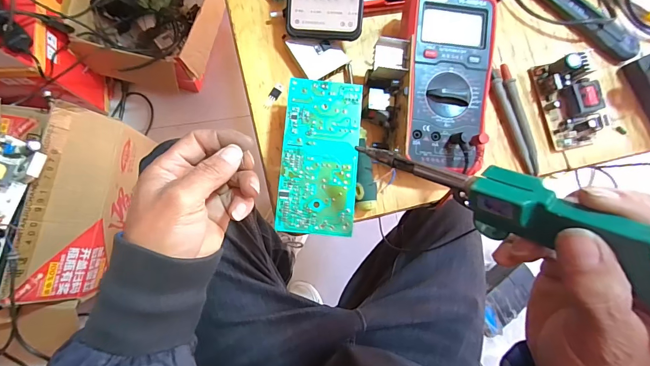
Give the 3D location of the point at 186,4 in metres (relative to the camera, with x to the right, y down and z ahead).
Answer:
(-0.345, -0.444, 0.855)

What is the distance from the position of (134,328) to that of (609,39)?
552 millimetres

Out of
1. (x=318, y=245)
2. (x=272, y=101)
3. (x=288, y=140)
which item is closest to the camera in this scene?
(x=288, y=140)

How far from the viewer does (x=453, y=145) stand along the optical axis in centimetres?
35.7

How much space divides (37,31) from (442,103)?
731mm

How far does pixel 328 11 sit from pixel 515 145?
0.250 meters

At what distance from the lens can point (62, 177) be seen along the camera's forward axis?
0.535 meters

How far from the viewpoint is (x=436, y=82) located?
14.11 inches

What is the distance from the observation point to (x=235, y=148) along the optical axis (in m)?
0.286

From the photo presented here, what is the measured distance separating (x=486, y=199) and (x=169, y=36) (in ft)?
2.840

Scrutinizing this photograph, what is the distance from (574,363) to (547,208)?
0.087 metres

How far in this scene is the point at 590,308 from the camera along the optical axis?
18.2 cm

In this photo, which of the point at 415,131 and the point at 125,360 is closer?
the point at 125,360

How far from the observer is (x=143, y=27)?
0.861 meters

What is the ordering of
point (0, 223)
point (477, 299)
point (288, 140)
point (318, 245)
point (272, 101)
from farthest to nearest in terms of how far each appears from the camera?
1. point (318, 245)
2. point (477, 299)
3. point (0, 223)
4. point (272, 101)
5. point (288, 140)

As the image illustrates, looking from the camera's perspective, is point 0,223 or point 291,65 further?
point 0,223

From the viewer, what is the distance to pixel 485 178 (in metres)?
0.222

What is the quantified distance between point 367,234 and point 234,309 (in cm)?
48.7

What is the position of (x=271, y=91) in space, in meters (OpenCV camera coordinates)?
(-0.058, -0.099, 0.379)

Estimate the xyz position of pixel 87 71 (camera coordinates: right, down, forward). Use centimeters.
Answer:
(-54.4, -25.5, 78.1)

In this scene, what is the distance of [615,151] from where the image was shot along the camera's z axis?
1.381ft

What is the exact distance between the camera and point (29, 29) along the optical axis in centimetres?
61.6

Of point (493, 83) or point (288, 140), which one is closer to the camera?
point (288, 140)
